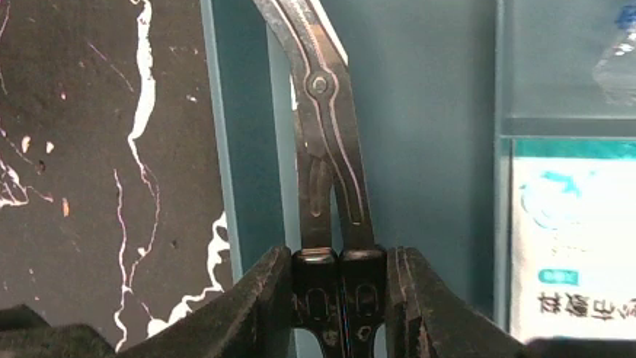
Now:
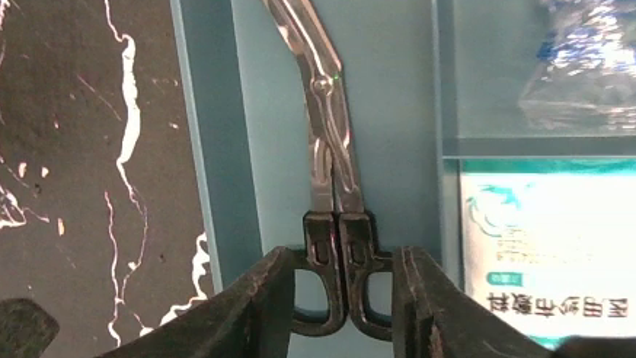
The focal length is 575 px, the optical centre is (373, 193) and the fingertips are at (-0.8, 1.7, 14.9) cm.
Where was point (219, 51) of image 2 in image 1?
[245, 20]
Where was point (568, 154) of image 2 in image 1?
out of view
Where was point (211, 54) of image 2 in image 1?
[237, 23]
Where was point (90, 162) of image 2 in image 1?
[99, 137]
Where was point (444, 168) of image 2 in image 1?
[500, 149]
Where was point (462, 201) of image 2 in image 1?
[513, 189]
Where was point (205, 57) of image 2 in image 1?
[231, 26]
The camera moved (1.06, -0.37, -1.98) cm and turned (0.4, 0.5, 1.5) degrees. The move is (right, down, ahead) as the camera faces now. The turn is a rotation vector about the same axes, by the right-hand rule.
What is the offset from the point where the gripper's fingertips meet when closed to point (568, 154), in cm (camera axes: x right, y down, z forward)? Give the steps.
Match in image 1: out of view, so can't triangulate
Estimated depth ≈ 16.8 cm
Right of the camera = (x - centre x) * depth / focal length = (568 - 373) * 16.8 / 575 = 5.7 cm
Down from the camera = (y - centre y) * depth / focal length = (154 - 193) * 16.8 / 575 = -1.1 cm
From the fingertips = (right, down, depth) - fingertips = (5.7, -1.1, 16.8) - (-0.8, 1.7, 14.9) = (6.5, -2.8, 1.9) cm
Between the fingers? no
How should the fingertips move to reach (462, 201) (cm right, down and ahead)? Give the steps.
Match in image 1: (513, 189)
Lens distortion: small
Corrected for the turn = (513, 189) rotated by (-0.4, -0.5, -1.5) degrees = (508, 189)
Shift in x = 508 - 462 = 46 px
Pixels from centre = 508 - 373 = 135 px
Depth = (focal length * move right - pixels from centre * move ahead) / shift = (575 * 1.06 - 135 * (-1.98)) / 46 = (609.5 - (-267.3)) / 46 = 876.8 / 46 = 19.1 cm
Right of the camera = (x - centre x) * depth / focal length = (462 - 373) * 19.1 / 575 = 3.0 cm
Down from the camera = (y - centre y) * depth / focal length = (201 - 193) * 19.1 / 575 = 0.3 cm
From the fingertips = (right, down, depth) - fingertips = (3.0, 0.3, 19.1) - (-0.8, 1.7, 14.9) = (3.8, -1.4, 4.2) cm
Between the fingers? no
